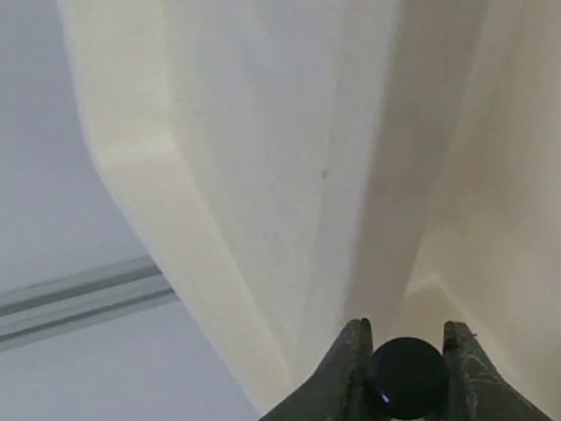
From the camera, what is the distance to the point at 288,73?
7.57 inches

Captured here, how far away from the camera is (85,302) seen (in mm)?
579

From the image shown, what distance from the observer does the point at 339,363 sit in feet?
0.365

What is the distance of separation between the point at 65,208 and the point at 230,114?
1.000ft

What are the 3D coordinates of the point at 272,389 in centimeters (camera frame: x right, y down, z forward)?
(-0.2, 6.9, 26.8)

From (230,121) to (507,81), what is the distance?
9.9 centimetres

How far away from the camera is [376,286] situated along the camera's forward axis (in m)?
0.177

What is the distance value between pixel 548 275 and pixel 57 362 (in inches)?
17.06

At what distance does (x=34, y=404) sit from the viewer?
1.764 feet

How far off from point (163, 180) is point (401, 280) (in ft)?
0.624

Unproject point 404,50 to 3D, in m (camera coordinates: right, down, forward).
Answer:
(0.023, -0.029, 0.125)

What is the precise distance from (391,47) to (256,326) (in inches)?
7.16

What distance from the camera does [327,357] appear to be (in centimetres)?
11.5

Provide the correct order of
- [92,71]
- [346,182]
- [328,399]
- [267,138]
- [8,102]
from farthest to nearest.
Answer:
[8,102] → [92,71] → [267,138] → [346,182] → [328,399]

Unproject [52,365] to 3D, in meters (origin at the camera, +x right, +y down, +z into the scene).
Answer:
(-0.168, 0.119, 0.559)

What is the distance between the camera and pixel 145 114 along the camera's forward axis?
13.64 inches

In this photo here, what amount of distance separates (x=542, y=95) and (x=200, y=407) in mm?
408

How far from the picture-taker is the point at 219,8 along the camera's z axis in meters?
0.237

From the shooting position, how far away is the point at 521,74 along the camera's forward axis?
21.3 cm

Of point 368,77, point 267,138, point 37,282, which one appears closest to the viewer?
point 368,77

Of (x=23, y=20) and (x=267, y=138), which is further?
(x=23, y=20)

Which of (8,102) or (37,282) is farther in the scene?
(37,282)

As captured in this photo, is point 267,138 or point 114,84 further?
point 114,84
